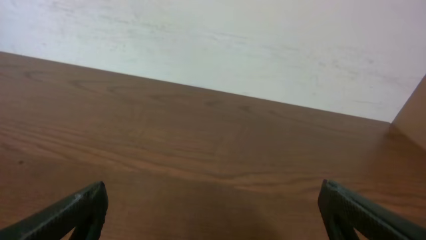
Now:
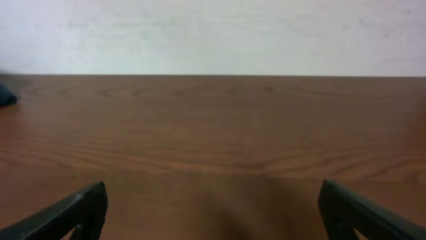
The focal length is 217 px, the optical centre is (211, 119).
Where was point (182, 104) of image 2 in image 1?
[158, 107]
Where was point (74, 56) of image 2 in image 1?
[50, 40]
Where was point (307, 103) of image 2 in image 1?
[281, 126]
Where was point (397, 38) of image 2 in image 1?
[361, 83]
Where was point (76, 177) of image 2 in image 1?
[24, 162]
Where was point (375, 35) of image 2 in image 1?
[344, 77]
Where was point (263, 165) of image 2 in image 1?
[234, 176]
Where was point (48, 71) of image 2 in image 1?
[16, 50]
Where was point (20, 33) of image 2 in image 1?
out of view
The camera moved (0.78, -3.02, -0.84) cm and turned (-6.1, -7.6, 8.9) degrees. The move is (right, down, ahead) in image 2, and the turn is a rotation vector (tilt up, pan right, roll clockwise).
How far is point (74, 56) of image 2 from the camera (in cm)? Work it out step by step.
In image 1: (50, 40)
Lens distortion: small
Corrected for the turn = (50, 40) rotated by (6.1, 7.6, -8.9) degrees = (75, 44)
Parallax in y = 44 − 56 = -12 px
Pixels from centre = 44 − 119 = -75 px
Depth = (focal length × move down − pixels from centre × move ahead) / parallax = (217 × (-3.02) − (-75) × (-0.84)) / (-12) = (-655.34 − 63) / (-12) = -718.34 / (-12) = 59.9 cm
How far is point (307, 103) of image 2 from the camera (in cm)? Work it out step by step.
In image 1: (281, 126)
Lens distortion: small
Corrected for the turn = (281, 126) rotated by (6.1, 7.6, -8.9) degrees = (313, 89)
Parallax in y = 89 − 103 = -14 px
Pixels from centre = 89 − 119 = -30 px
Depth = (focal length × move down − pixels from centre × move ahead) / parallax = (217 × (-3.02) − (-30) × (-0.84)) / (-14) = (-655.34 − 25.2) / (-14) = -680.54 / (-14) = 48.6 cm
